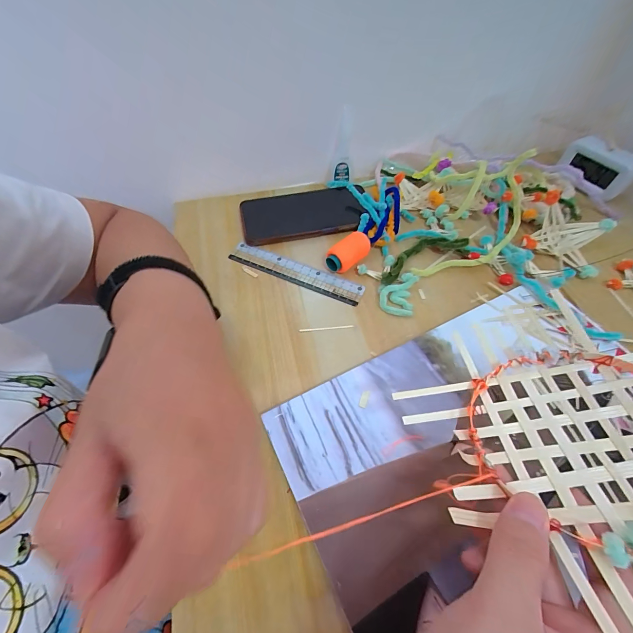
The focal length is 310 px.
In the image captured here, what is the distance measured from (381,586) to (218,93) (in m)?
0.42

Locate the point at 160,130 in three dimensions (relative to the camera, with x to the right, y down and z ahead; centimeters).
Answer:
(-19.6, -23.4, 39.3)

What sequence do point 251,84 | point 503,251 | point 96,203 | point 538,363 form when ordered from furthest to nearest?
point 503,251, point 96,203, point 251,84, point 538,363

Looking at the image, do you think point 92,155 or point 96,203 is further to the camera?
point 92,155

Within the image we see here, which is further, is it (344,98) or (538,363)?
(344,98)

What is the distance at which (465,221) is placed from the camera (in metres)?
0.40

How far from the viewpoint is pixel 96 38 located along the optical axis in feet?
1.05

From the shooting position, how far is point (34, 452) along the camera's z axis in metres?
0.16

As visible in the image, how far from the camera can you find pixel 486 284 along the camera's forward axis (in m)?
0.34

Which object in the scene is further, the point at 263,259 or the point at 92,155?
the point at 92,155

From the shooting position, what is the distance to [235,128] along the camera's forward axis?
0.34 m

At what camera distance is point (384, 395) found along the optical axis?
0.27m

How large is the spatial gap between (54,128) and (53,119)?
1.4cm

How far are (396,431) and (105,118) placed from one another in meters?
0.50

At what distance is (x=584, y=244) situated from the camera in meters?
0.37

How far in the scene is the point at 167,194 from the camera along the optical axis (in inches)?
19.08

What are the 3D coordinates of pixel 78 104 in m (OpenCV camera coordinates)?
(-0.300, -0.267, 0.395)

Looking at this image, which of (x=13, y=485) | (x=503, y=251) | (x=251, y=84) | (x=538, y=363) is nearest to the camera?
(x=13, y=485)

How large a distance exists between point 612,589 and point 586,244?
35.6cm

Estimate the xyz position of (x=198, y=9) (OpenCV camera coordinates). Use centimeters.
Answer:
(-8.3, -21.6, 22.0)

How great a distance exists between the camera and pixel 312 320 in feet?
1.04

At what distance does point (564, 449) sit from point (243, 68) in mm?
340

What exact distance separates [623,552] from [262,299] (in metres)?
0.30
